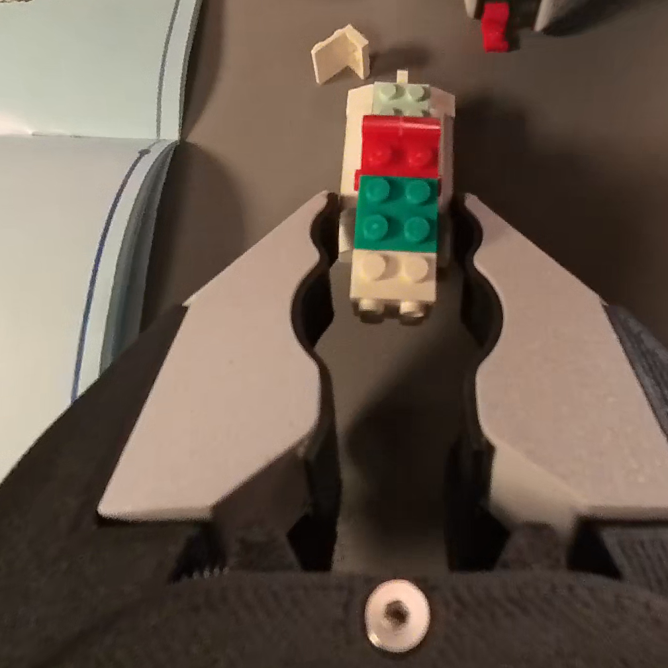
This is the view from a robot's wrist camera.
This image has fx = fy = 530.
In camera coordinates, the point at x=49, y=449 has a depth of 7.8 centimeters.
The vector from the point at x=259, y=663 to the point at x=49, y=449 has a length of 4.1 centimeters.
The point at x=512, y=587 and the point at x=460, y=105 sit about 15.3 centimeters from each other.
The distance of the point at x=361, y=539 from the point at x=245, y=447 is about 8.0 centimeters.
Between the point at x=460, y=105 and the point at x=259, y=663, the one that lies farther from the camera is the point at x=460, y=105.
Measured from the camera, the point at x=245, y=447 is 7.5 centimeters away.
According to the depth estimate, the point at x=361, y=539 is 14.4 centimeters from the camera.
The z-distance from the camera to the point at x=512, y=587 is 5.5 centimeters.
